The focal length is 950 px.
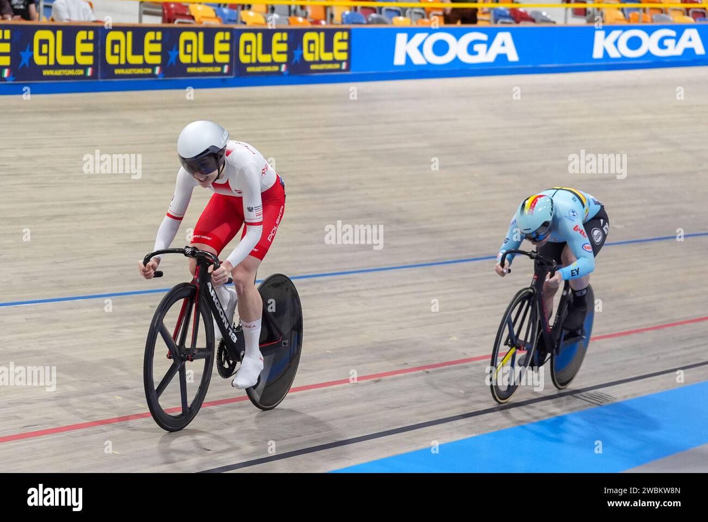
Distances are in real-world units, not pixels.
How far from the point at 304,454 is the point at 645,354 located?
7.80 feet

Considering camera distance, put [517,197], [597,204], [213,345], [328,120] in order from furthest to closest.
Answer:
1. [328,120]
2. [517,197]
3. [597,204]
4. [213,345]

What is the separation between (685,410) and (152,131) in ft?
19.6

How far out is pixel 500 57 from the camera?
13.0 meters

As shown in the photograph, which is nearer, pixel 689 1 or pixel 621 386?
pixel 621 386

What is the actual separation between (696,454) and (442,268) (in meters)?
2.78

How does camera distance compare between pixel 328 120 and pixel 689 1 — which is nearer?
pixel 328 120

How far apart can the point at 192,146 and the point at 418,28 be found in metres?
9.20

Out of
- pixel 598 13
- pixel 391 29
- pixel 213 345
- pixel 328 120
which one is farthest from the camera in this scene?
pixel 598 13

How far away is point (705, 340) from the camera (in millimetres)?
5582

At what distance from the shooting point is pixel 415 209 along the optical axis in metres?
7.86

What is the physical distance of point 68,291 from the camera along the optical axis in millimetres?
5488

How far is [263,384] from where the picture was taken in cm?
412

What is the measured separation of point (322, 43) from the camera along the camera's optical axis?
11.5 metres

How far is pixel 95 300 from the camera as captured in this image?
17.6 feet

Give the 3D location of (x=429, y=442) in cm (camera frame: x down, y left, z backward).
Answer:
(75, -31, -394)

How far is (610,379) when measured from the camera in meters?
4.86

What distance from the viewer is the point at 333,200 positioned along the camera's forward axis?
7.84 meters

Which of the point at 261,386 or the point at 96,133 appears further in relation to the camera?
the point at 96,133

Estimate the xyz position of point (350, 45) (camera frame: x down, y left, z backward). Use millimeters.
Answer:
(-2667, 44, -11773)

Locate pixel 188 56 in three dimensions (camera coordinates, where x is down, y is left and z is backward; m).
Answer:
(-2.23, 1.80, -10.37)

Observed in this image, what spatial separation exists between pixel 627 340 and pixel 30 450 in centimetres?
338

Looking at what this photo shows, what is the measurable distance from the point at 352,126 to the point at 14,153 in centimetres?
355
